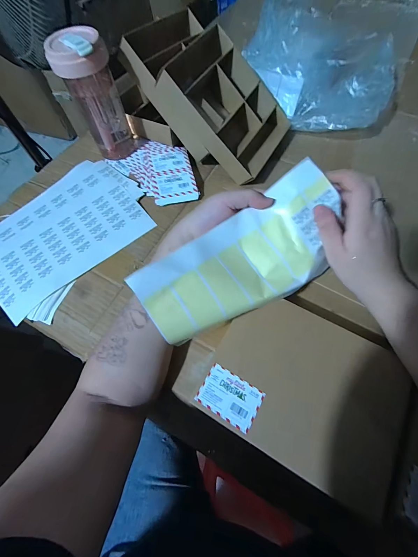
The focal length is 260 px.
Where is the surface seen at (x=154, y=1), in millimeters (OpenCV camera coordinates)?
(-258, -1315, 1234)

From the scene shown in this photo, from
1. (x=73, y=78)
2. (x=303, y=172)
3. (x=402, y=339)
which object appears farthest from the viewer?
(x=73, y=78)

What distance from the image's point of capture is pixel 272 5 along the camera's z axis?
49.3 centimetres

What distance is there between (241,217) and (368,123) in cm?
34.2

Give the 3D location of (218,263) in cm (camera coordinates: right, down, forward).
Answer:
(1.0, -1.6, 28.7)

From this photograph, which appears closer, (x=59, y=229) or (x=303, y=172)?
(x=303, y=172)

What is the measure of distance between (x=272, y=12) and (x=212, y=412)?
67.8 cm

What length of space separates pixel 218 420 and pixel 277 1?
0.725 meters

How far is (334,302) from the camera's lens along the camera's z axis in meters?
0.368

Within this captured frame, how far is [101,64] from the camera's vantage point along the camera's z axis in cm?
38.1

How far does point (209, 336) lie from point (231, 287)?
10.0cm

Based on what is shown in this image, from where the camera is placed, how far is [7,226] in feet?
1.436

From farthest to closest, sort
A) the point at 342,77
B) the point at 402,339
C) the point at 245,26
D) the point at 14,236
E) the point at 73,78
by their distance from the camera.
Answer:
the point at 245,26 > the point at 342,77 > the point at 14,236 > the point at 73,78 > the point at 402,339

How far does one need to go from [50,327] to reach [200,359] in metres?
0.236

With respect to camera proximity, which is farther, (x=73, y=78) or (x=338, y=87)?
(x=338, y=87)

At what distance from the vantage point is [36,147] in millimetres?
711

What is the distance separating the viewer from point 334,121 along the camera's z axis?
0.464 metres

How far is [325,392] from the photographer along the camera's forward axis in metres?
0.291

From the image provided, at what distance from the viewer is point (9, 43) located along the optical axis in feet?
1.800

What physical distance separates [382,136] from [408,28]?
0.434m

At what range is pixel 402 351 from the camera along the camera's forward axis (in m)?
0.273

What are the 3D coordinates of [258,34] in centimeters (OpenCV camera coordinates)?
(9.4, -46.4, 49.4)

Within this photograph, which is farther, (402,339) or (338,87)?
(338,87)
